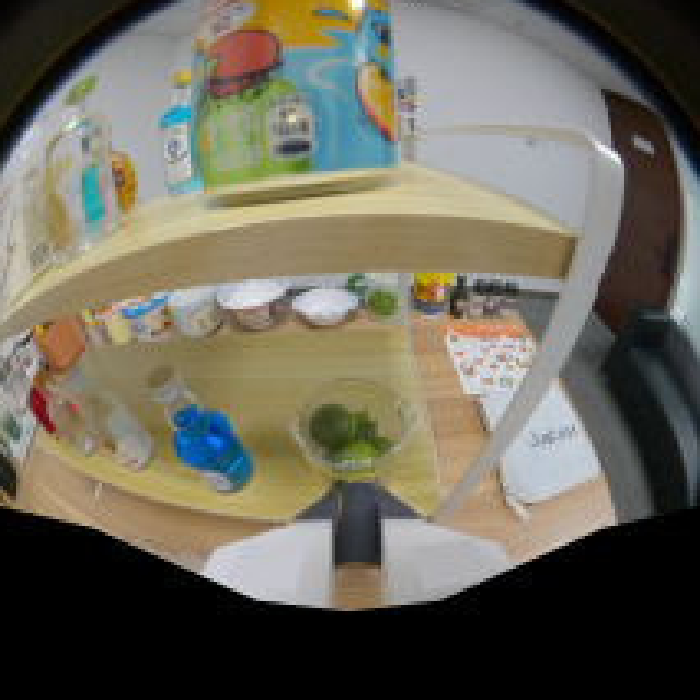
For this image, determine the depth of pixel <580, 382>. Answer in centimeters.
135.7 cm
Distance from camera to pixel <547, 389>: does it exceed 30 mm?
Yes
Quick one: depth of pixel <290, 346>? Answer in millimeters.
285 mm
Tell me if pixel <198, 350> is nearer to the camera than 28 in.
Yes
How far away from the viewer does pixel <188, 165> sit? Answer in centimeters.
12.2 cm
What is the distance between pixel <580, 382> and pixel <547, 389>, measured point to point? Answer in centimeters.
190.7 cm
